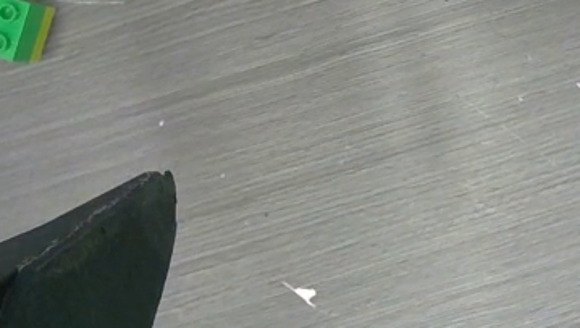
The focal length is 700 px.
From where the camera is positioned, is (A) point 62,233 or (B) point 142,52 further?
(B) point 142,52

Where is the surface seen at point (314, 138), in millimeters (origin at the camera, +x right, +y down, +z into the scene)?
(15, -15, 402)

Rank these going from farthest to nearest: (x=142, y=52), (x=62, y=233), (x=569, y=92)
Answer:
(x=142, y=52) → (x=569, y=92) → (x=62, y=233)

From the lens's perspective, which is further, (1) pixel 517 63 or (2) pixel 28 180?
(2) pixel 28 180

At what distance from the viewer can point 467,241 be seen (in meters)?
0.40

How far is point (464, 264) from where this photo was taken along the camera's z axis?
40.1 centimetres

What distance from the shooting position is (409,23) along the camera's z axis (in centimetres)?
38.6

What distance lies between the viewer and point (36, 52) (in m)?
0.40

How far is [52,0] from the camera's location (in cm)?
40.9

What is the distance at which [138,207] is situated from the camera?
133mm

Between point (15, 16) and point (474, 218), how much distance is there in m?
0.27

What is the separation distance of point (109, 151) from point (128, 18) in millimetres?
76

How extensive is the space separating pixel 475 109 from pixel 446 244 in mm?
80

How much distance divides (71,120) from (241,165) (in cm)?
9.9

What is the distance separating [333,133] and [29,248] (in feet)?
0.99

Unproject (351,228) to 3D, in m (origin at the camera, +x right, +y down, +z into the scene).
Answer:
(0.037, 0.037, 0.406)

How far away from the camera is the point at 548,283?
396 millimetres

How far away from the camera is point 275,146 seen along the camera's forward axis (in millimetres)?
405

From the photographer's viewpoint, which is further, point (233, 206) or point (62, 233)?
point (233, 206)

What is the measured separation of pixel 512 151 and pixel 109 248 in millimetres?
312

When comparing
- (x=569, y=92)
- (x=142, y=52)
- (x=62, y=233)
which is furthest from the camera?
(x=142, y=52)

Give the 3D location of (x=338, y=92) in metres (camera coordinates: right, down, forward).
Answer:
(0.028, -0.041, 0.396)

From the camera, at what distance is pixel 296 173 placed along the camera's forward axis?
0.41 m
